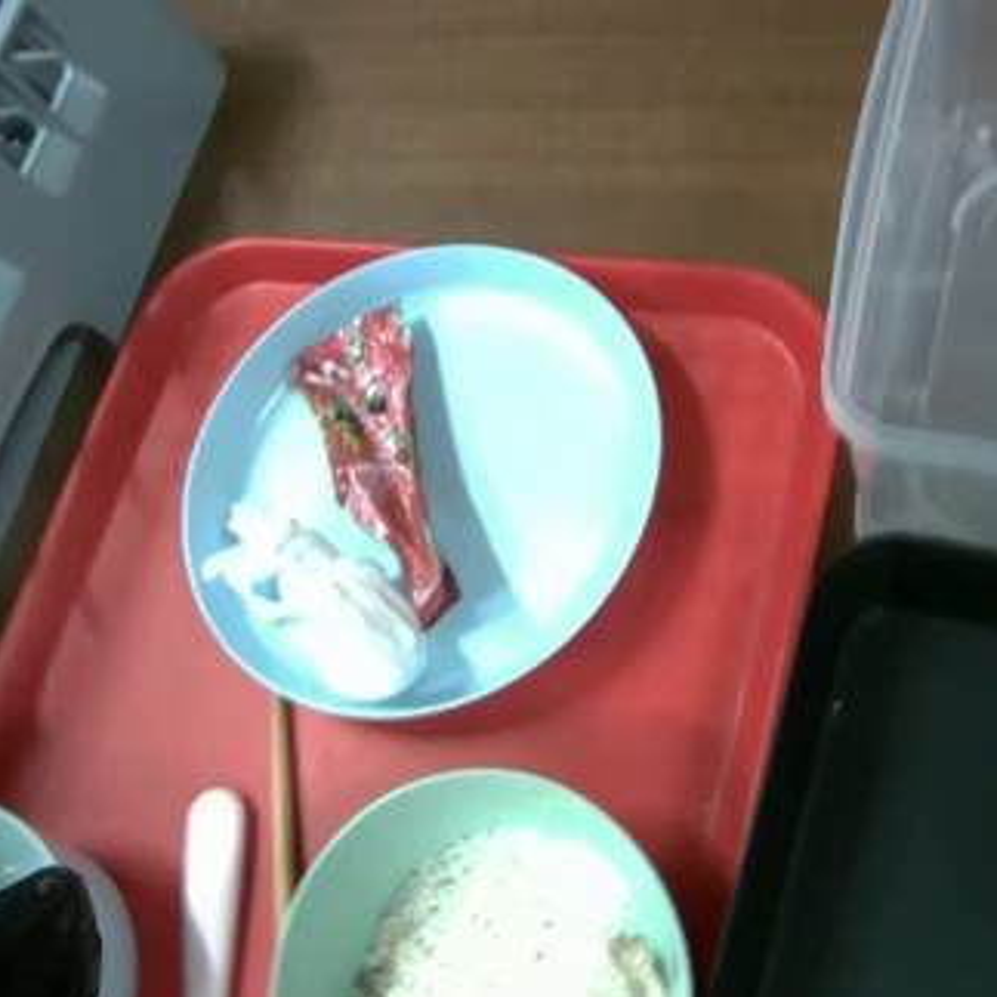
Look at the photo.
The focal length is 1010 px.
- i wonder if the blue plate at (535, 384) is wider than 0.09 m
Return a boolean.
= True
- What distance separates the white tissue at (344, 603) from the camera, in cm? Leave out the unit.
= 35.2
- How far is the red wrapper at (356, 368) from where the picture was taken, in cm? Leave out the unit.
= 39.2
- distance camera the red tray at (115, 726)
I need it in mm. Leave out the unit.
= 379
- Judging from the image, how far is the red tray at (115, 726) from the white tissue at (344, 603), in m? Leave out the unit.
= 0.109
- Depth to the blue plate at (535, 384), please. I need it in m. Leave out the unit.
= 0.374
